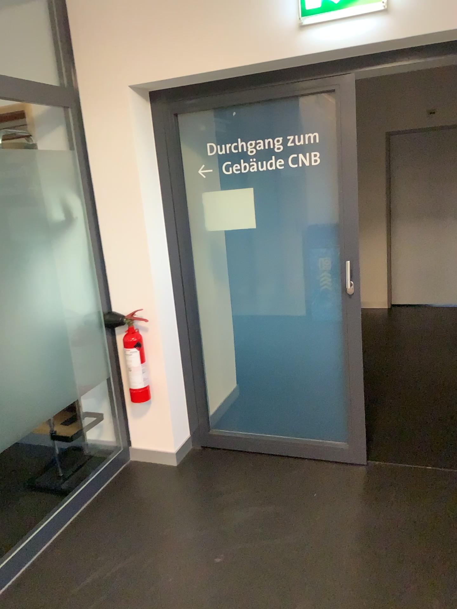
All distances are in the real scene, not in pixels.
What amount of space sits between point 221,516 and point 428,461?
1.19 m

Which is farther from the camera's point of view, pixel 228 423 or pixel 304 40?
pixel 228 423

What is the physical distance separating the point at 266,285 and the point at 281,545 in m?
1.26

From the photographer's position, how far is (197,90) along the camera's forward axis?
2.55 metres

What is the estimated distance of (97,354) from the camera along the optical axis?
2.94 meters

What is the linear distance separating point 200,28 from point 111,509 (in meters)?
2.34

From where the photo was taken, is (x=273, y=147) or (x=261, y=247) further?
(x=261, y=247)

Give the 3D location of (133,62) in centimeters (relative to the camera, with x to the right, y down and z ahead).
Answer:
(-45, -113, 243)

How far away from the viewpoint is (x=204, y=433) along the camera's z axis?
10.1 feet

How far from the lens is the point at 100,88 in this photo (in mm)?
2531

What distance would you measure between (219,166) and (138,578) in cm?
195

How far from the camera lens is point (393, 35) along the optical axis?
2.04 meters

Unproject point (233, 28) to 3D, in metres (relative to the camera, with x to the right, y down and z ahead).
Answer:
(0.03, -1.19, 2.24)

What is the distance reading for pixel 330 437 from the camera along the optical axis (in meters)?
2.91

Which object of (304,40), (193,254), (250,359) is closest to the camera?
(304,40)

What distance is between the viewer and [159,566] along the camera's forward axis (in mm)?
2146

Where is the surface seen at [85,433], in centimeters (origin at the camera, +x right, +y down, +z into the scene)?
(-87, 83, 314)

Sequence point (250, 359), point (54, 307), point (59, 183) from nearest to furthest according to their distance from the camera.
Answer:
point (54, 307)
point (59, 183)
point (250, 359)

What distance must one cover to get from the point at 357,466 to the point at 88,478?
145 cm

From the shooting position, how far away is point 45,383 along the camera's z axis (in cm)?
234

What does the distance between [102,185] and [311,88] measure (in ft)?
3.77

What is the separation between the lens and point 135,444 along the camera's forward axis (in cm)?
299

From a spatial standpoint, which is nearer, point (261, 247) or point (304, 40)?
point (304, 40)
